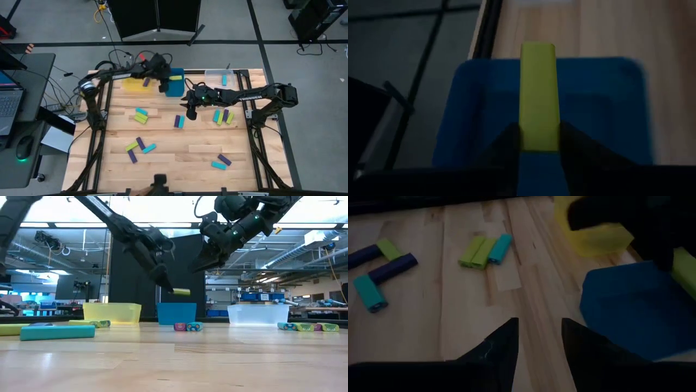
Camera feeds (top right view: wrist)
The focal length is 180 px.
Prompt: Compute the depth of the spot at pixel (417, 83) in camera coordinates. Measure in mm. Leave out the unit.
Response: 1348

Prompt: What's the distance from my viewpoint to the spot at pixel (439, 142) in mm? Leave out the unit.
Response: 165

Prompt: Now determine: the lime block at (538, 93) or the spot at pixel (378, 49), which is farther from the camera?
Response: spot at pixel (378, 49)

Prompt: Compared to the spot at pixel (518, 11), how much farther from the lens is the spot at pixel (423, 22) in mm? Leave out the unit.
Response: 1290

Prompt: Judging by depth only, is the spot at pixel (498, 30) nearer to the viewer than the spot at pixel (493, 132)? Return a boolean.
Response: False

